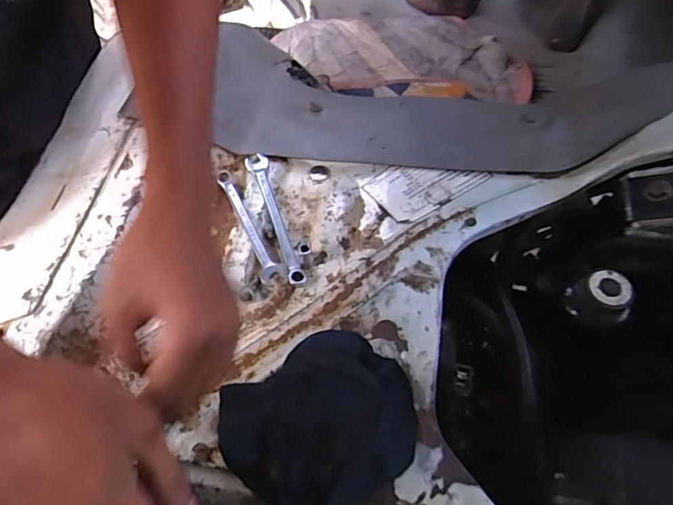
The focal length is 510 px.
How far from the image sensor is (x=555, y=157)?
1.729 ft

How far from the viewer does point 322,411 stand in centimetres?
37.9

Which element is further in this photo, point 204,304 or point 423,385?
point 423,385

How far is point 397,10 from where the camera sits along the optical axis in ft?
3.296

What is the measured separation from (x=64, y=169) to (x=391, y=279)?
1.123 ft

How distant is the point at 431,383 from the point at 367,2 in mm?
858

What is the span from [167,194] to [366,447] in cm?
23.0

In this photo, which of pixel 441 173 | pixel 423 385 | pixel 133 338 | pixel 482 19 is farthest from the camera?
pixel 482 19

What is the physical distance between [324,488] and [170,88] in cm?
29.5

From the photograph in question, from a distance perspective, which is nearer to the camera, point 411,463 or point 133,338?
point 133,338

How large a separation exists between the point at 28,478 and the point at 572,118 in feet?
1.841

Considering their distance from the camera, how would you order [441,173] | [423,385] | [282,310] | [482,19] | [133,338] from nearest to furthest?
[133,338], [423,385], [282,310], [441,173], [482,19]

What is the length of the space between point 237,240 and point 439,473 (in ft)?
0.879

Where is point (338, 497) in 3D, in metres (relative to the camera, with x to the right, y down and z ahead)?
(0.001, 0.179, 0.368)

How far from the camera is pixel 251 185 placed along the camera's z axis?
51.4 cm

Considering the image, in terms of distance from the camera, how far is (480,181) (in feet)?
1.636

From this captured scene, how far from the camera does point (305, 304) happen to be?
0.452 m

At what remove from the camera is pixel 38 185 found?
49.5 centimetres

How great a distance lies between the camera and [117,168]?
19.12 inches

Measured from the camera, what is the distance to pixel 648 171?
467mm

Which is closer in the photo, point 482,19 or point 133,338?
point 133,338

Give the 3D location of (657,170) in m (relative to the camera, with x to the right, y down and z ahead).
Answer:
(0.277, -0.070, 0.461)

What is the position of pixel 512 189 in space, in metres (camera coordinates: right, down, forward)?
(0.169, -0.060, 0.505)
